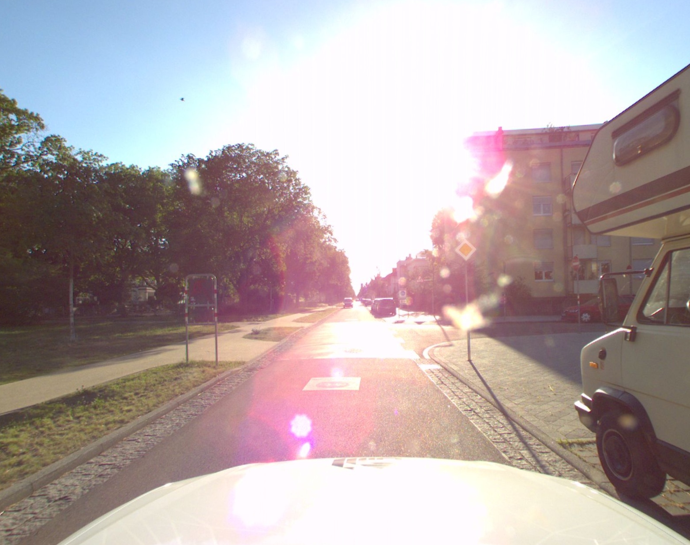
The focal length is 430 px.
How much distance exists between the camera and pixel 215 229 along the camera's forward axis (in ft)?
91.6

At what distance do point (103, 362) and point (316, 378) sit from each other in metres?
5.83

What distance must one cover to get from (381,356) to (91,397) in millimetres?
6928

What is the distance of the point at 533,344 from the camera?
509 inches

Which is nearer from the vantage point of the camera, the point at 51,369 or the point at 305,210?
the point at 51,369

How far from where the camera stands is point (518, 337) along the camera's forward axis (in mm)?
15459

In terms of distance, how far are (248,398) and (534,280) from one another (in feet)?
107

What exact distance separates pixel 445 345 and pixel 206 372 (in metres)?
7.86

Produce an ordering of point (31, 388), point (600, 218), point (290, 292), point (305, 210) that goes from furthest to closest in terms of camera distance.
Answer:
point (290, 292) > point (305, 210) > point (31, 388) > point (600, 218)

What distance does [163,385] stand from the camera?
26.9 feet

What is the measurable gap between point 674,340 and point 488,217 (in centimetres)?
3504

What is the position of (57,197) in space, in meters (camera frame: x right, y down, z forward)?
(-9.36, -2.35, 14.52)

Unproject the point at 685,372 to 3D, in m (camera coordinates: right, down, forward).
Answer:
(2.08, 0.60, 2.50)

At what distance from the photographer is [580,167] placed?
11.2 ft

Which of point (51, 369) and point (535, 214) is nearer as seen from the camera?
point (51, 369)

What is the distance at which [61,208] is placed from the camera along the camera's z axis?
47.8 feet

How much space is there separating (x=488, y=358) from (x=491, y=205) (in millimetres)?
27870

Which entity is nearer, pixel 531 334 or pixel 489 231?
pixel 531 334

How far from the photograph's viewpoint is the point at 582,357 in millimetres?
3730

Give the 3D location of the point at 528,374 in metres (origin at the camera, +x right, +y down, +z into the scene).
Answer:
(3.57, 1.97, 8.05)

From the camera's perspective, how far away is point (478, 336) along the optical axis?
16.7 m

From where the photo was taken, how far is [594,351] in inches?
139

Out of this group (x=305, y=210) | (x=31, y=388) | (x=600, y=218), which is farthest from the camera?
(x=305, y=210)
